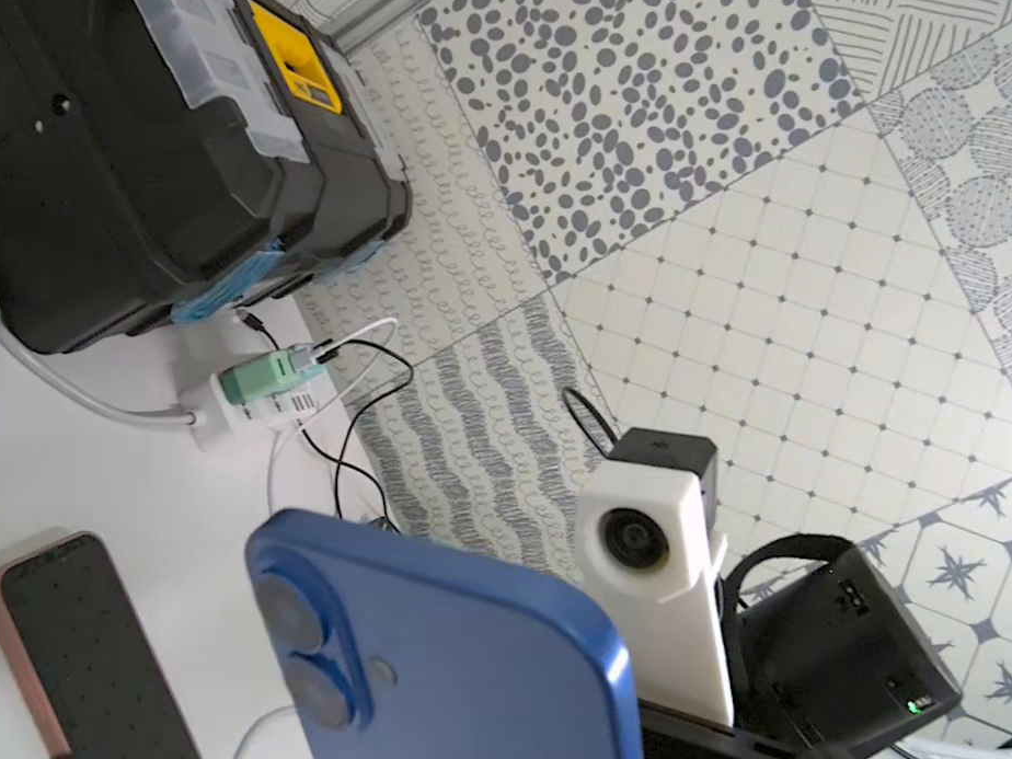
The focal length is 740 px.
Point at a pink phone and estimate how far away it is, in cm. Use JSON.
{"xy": [70, 634], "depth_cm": 34.6}
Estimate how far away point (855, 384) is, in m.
0.690
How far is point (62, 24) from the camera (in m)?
0.367
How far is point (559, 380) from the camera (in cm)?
76.1
